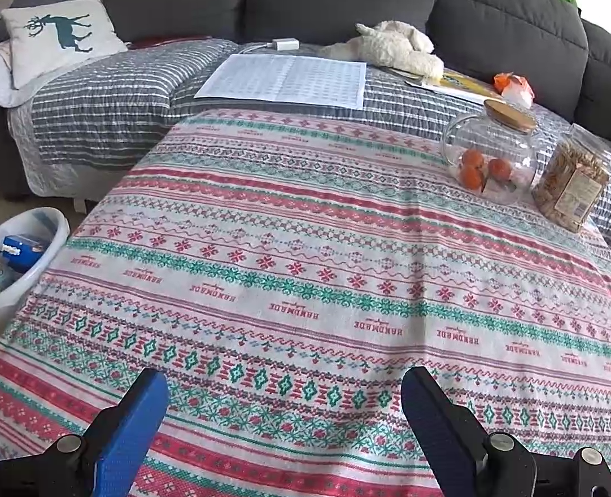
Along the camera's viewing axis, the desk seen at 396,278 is 321 mm out.
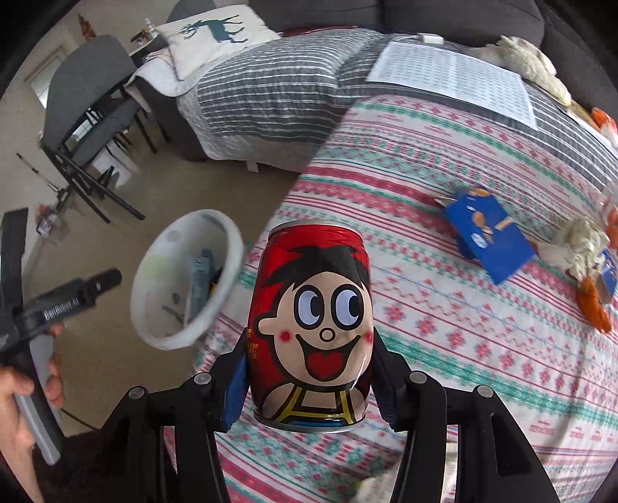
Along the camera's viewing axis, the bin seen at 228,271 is 227 mm out.
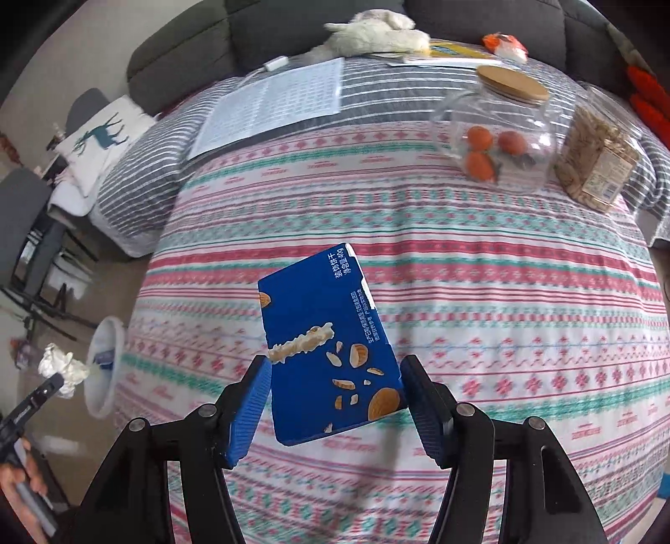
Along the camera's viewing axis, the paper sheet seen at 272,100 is 348 mm out.
